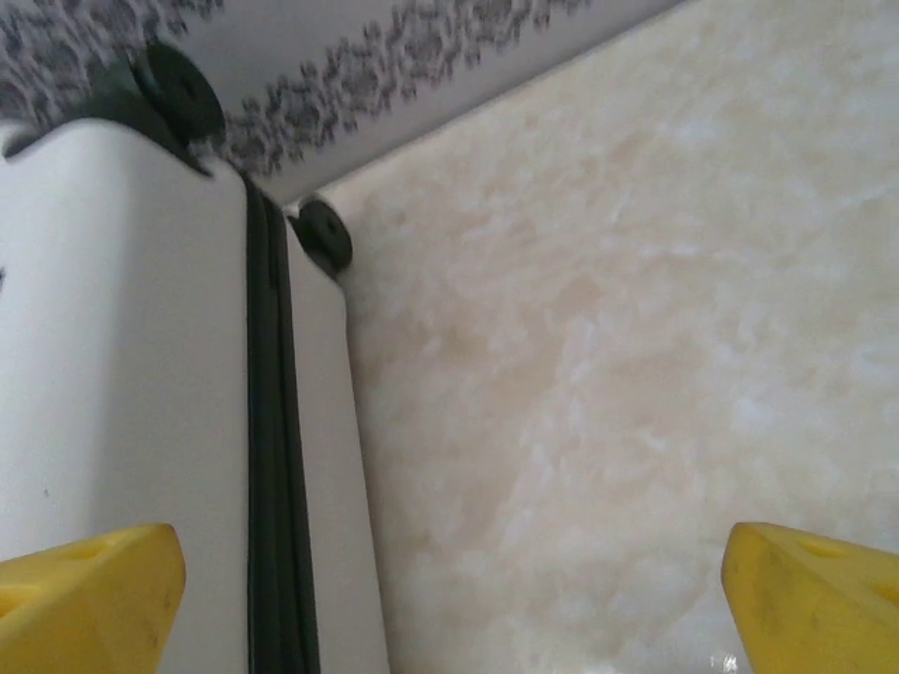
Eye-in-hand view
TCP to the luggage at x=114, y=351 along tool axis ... 12 centimetres
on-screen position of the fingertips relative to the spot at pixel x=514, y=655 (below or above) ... Above
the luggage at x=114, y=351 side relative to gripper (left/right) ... Left
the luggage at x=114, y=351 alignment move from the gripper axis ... Left by 13 centimetres, down by 2 centimetres
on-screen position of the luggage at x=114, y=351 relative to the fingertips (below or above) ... Above
